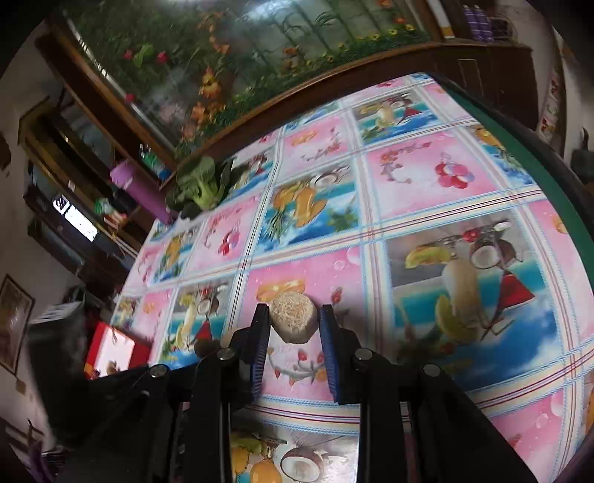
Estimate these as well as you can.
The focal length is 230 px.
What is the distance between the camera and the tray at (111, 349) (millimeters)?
323 mm.
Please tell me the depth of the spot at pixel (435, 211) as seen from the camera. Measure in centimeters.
16.6 cm.
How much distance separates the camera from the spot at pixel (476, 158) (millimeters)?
166 mm.
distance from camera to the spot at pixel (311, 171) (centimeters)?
30.5 cm.
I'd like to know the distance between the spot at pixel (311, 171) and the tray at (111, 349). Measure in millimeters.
506 mm.
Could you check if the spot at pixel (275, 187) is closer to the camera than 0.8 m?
Yes.
